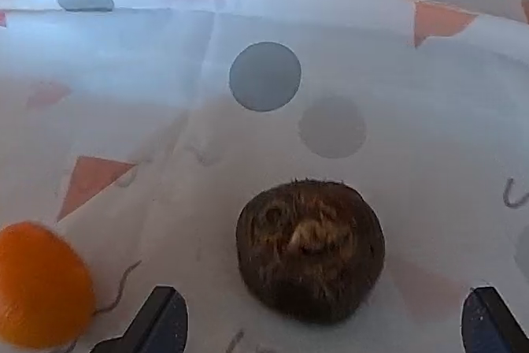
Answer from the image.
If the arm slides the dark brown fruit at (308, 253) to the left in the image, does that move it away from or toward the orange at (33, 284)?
Toward.
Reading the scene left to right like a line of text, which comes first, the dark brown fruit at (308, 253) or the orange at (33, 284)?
The orange.
